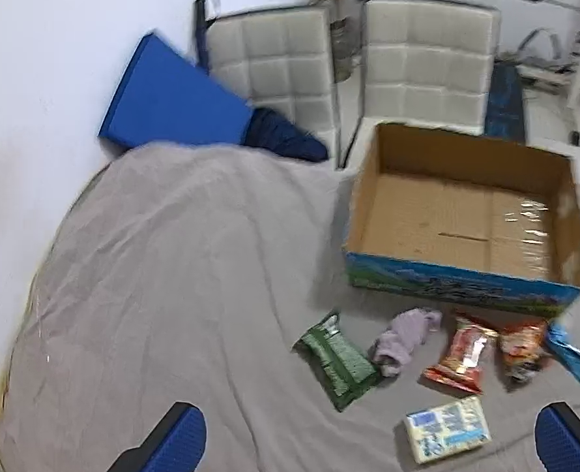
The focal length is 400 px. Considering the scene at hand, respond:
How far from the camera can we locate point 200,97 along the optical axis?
0.873 meters

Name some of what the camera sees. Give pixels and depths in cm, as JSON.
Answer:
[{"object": "blue mat", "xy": [165, 105], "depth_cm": 80.1}, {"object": "counter", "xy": [185, 301], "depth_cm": 54.3}]

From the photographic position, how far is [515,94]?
54.01 inches

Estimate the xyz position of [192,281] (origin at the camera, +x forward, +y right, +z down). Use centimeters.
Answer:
(55.9, -13.9, 6.0)

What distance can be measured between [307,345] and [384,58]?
2.514 feet

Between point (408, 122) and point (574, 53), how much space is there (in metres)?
1.101

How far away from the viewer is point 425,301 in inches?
19.03

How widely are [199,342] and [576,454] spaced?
0.482 meters

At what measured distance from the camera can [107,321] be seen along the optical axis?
544mm

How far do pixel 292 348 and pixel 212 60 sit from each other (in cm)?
76.4

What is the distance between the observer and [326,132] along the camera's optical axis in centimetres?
105.7

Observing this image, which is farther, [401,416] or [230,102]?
[230,102]

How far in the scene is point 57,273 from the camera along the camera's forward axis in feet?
1.959

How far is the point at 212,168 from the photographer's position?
0.669 m

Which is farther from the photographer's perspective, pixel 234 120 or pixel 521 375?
pixel 234 120

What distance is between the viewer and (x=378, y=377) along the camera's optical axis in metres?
0.441

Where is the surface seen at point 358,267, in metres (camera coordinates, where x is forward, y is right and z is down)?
(0.469, 0.081, 0.037)
